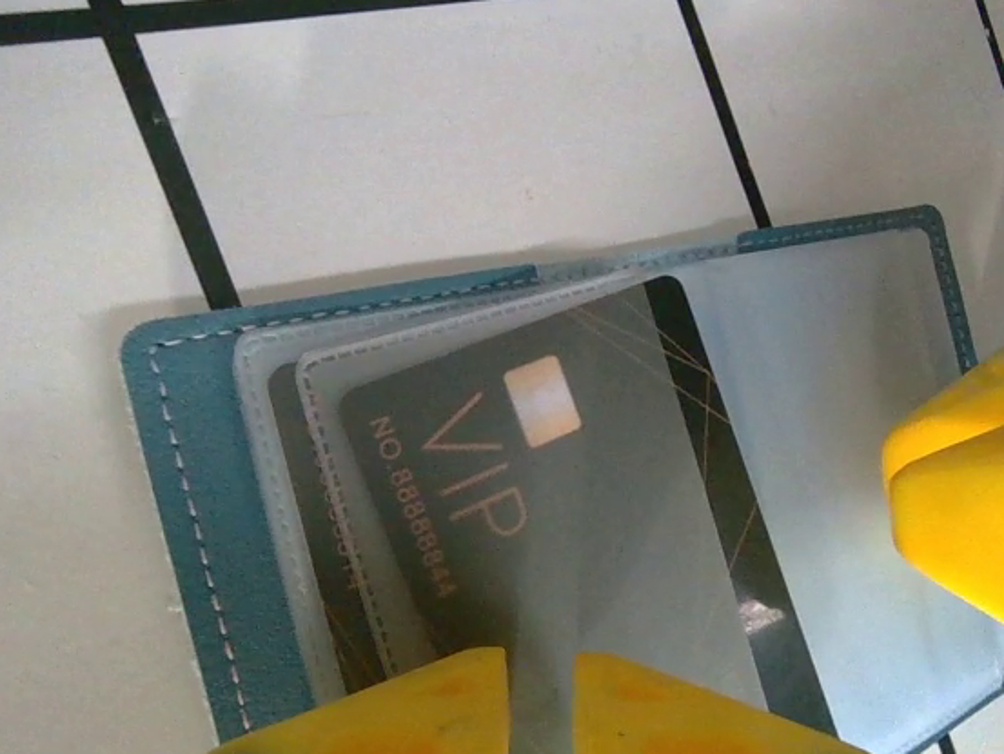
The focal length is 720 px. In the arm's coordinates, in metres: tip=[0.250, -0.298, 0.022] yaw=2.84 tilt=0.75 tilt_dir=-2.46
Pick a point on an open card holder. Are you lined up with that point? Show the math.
Open card holder: pixel (175, 496)
Spot straight below the gripper: (521, 681)
Gap right in the image ≈ -0.044 m
Gap up in the image ≈ 0.024 m
Image right, in the arm's axes = (cos(yaw), sin(yaw)) = (cos(2.84), sin(2.84)) = (-0.955, 0.297)
Image up, in the arm's axes = (-sin(yaw), cos(yaw)) = (-0.297, -0.955)
Move = gap right · image right + gap up · image up = -0.044 · (-0.955, 0.297) + 0.024 · (-0.297, -0.955) = (0.035, -0.036) m
Target = tip + move = (0.250, -0.298) + (0.035, -0.036) = (0.285, -0.334) m
Distance to move = √(0.035² + (-0.036)²) = 0.050 m
Lined up (within 0.02 m)? 0.050 ≥ 0.02, so no
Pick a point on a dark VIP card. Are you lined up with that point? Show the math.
Dark VIP card: pixel (494, 504)
Spot straight below the gripper: (521, 681)
Gap right in the image ≈ -0.005 m
Gap up in the image ≈ 0.024 m
Image right, in the arm's axes = (cos(yaw), sin(yaw)) = (cos(2.84), sin(2.84)) = (-0.955, 0.297)
Image up, in the arm's axes = (-sin(yaw), cos(yaw)) = (-0.297, -0.955)
Move = gap right · image right + gap up · image up = -0.005 · (-0.955, 0.297) + 0.024 · (-0.297, -0.955) = (-0.002, -0.024) m
Target = tip + move = (0.250, -0.298) + (-0.002, -0.024) = (0.248, -0.322) m
Distance to move = √((-0.002)² + (-0.024)²) = 0.024 m
Lined up (within 0.02 m)? 0.024 ≥ 0.02, so no
